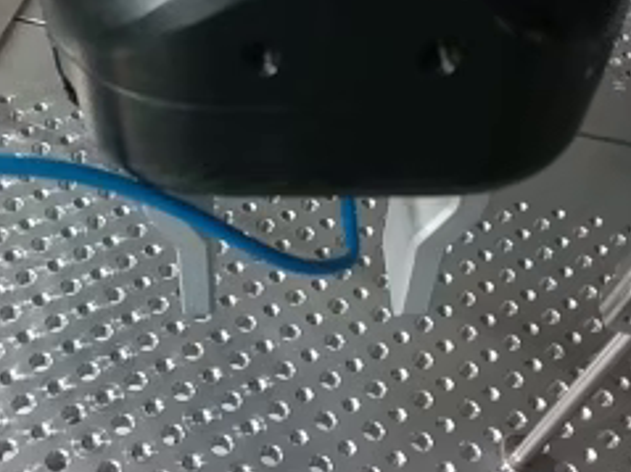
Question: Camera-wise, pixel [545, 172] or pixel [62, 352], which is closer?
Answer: pixel [62, 352]

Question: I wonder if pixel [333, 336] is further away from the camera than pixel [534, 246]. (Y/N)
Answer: N

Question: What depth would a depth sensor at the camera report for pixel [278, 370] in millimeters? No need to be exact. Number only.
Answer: 345

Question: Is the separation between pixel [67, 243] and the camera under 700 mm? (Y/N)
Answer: Y

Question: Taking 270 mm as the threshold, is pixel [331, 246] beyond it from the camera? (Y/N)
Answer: Y

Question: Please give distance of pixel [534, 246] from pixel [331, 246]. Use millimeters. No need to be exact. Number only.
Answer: 106

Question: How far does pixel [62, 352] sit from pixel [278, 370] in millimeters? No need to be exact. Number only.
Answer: 92

